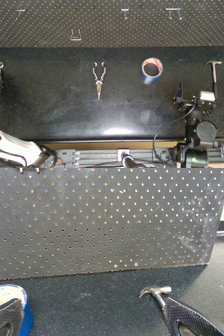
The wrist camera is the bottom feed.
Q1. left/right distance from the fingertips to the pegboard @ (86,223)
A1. 2.1cm to the left

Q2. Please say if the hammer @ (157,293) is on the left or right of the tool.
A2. right

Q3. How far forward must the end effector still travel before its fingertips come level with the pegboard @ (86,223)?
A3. 23.4cm

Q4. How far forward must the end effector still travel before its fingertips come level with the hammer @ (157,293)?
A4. 15.0cm

